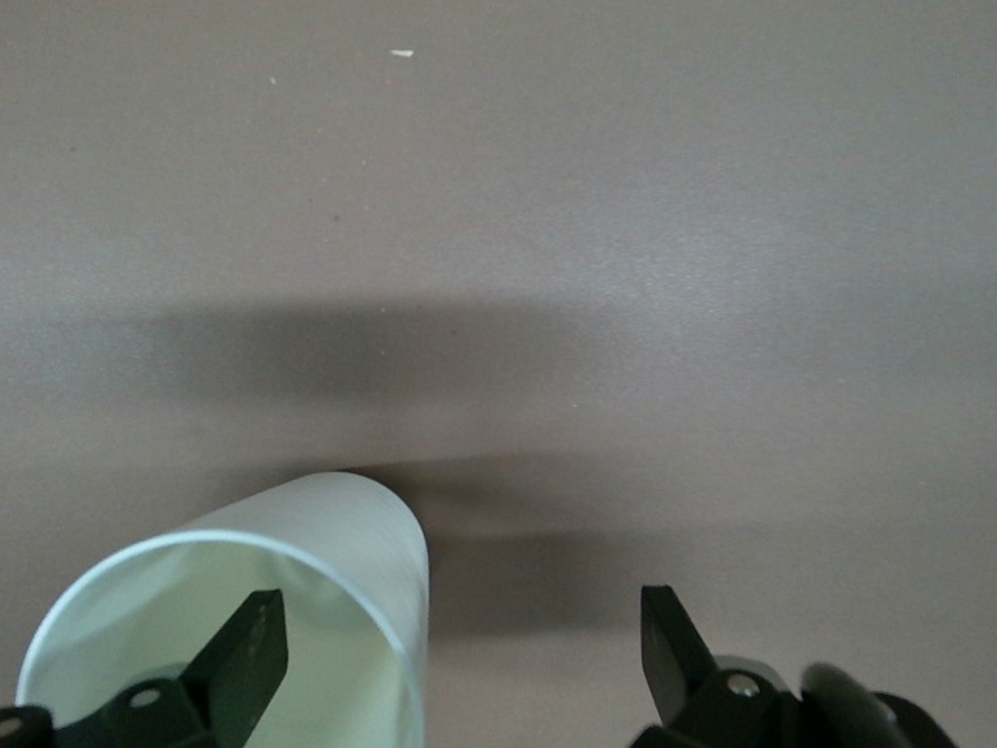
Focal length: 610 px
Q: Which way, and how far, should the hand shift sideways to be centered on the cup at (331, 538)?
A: 0.025 m to the left or so.
